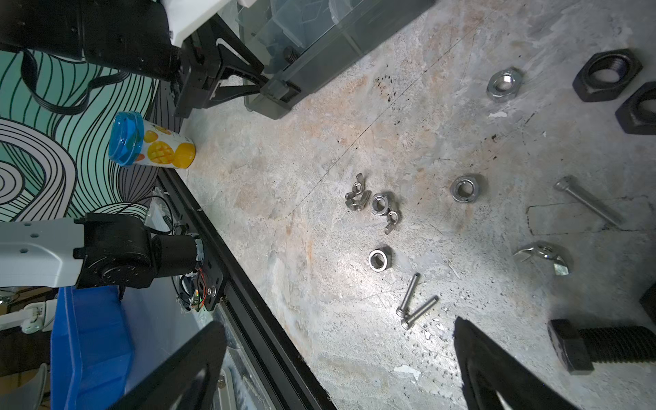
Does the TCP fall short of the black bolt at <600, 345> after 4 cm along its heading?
No
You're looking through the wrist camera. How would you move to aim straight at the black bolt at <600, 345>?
Right: 14.7 cm; down: 3.5 cm
